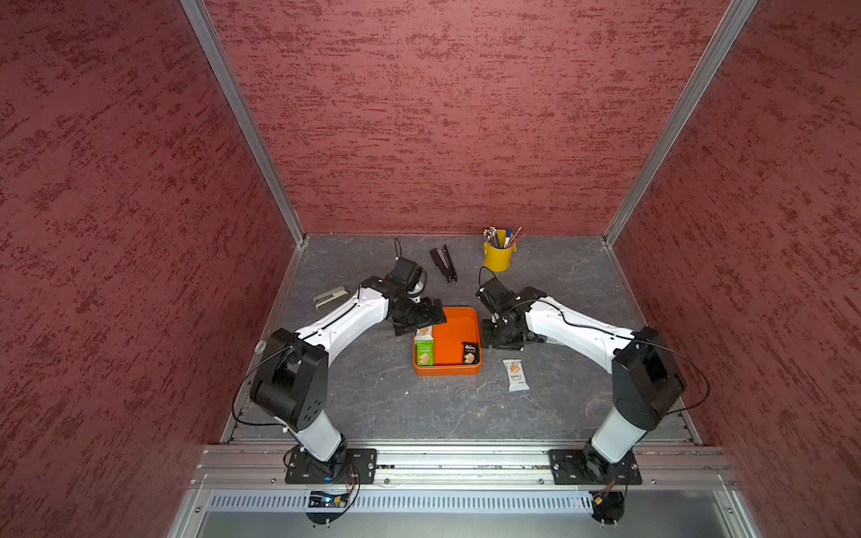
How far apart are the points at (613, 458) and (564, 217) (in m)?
0.811
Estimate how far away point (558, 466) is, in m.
0.753
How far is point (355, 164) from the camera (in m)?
1.030
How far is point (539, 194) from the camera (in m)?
1.125
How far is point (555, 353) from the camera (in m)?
0.944
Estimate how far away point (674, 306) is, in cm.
92.9
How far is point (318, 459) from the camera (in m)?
0.621
